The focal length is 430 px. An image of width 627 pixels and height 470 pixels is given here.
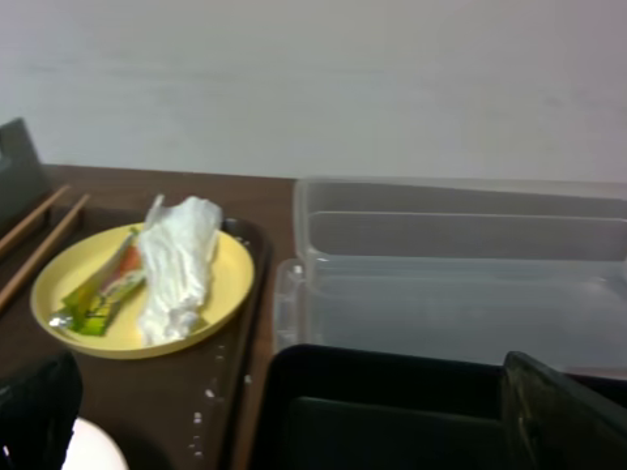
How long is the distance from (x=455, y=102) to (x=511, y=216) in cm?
22.1

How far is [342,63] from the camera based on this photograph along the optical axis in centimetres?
54.4

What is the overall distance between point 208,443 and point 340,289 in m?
0.126

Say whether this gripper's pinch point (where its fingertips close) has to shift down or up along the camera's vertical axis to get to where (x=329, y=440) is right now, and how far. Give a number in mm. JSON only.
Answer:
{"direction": "down", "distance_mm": 94}

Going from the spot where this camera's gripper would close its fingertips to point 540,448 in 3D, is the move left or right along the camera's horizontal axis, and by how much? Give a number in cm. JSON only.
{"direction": "right", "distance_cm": 5.2}

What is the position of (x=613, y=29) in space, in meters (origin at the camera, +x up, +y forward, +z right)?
(0.241, 0.517, 0.350)

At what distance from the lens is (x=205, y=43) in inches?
21.10

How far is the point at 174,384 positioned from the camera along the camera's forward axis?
0.953ft

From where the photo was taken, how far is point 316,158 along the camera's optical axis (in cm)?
60.7

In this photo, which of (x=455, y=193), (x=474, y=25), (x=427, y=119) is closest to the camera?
(x=455, y=193)

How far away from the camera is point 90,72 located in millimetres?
556

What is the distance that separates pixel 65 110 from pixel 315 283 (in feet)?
1.687

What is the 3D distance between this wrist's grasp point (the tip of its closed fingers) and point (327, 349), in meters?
0.188

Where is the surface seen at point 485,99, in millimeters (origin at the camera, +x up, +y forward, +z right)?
(175, 562, 221)

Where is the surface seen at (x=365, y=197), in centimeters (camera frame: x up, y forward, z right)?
(3.3, 37.8, 4.5)

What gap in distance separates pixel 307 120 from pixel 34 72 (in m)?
0.386

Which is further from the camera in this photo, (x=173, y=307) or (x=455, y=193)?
(x=455, y=193)

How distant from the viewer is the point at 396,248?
0.407 m

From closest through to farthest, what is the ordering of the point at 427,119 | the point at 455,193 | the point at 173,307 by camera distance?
1. the point at 173,307
2. the point at 455,193
3. the point at 427,119

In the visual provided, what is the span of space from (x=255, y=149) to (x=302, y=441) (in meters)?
0.430

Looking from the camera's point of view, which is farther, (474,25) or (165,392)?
(474,25)

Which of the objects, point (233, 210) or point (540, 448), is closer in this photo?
point (540, 448)

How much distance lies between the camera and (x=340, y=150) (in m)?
0.601

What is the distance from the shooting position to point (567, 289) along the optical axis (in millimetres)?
301

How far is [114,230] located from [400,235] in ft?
0.940

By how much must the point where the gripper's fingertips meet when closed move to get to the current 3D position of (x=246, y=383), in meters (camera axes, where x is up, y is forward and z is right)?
(-0.071, 0.203, -0.041)

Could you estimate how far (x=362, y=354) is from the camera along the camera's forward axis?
0.277 meters
